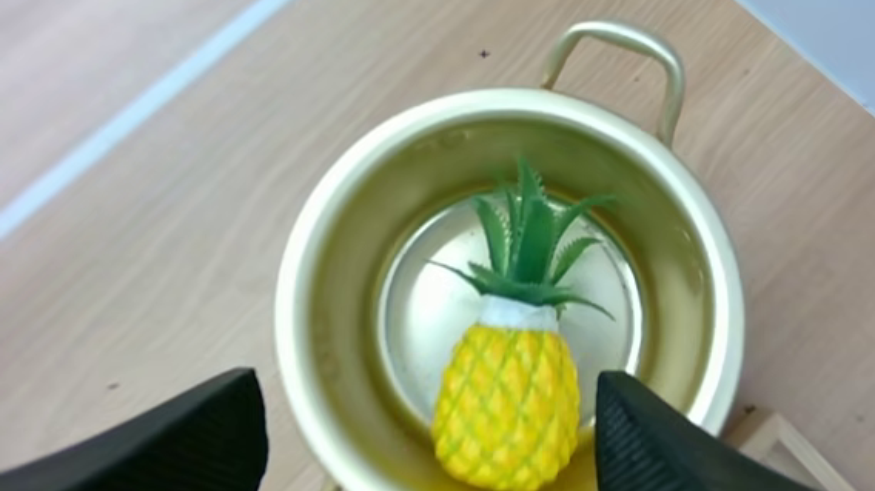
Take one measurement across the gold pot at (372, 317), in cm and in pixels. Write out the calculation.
Physical size ≈ 16.2 cm
Opposite edges: (282, 375), (731, 249)
Size in pixels = √((731 - 282)² + (375 - 249)²) = 466 px
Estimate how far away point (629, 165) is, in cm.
22.2
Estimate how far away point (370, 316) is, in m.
0.267
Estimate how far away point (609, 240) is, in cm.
27.7
